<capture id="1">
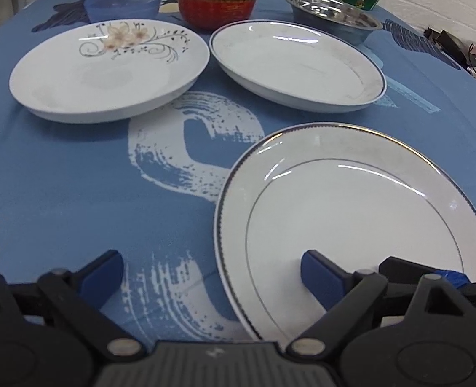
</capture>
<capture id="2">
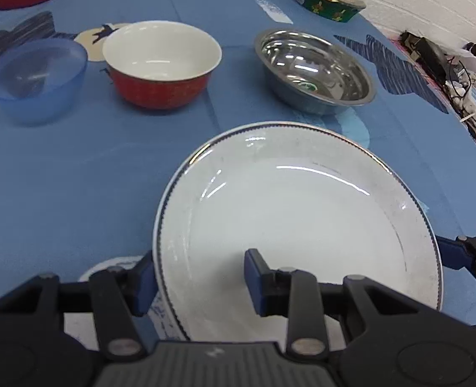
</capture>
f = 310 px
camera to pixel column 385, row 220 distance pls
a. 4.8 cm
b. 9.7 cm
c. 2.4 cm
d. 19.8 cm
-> d
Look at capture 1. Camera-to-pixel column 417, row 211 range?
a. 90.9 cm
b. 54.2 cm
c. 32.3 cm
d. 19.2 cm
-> d
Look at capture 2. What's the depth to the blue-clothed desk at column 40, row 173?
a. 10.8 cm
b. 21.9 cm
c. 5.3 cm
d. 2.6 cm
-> b
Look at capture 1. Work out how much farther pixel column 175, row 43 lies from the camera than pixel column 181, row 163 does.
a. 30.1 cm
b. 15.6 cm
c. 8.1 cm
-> c
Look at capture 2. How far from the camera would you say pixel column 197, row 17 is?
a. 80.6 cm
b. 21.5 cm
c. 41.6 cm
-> c
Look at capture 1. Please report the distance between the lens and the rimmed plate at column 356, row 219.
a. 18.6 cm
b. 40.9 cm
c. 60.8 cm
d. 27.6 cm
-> a
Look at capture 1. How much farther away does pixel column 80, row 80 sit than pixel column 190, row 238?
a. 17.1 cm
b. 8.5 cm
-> b
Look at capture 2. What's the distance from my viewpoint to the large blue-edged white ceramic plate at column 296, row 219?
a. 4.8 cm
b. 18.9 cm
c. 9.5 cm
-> b
